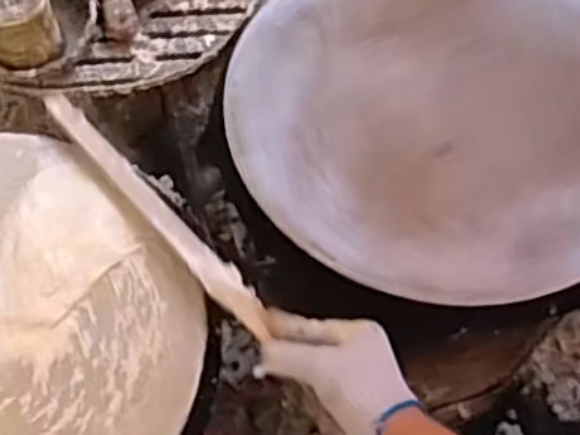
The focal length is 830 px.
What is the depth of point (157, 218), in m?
0.705
